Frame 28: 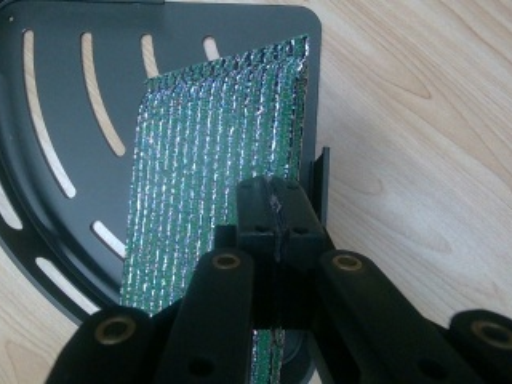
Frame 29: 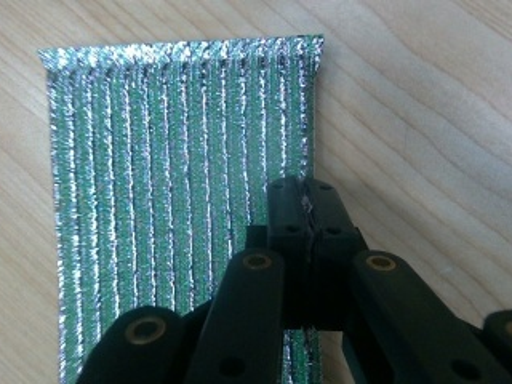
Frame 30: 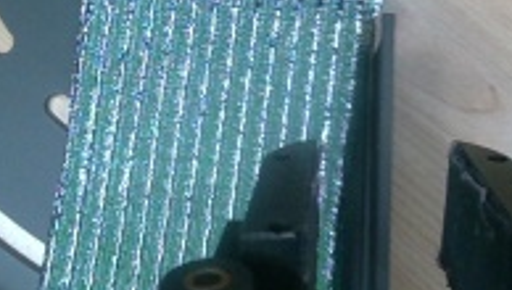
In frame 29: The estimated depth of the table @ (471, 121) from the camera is 11 cm.
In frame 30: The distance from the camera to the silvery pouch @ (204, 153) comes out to 17 cm.
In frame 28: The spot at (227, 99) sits 14 cm from the camera.
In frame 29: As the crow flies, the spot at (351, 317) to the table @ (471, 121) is 8 cm.
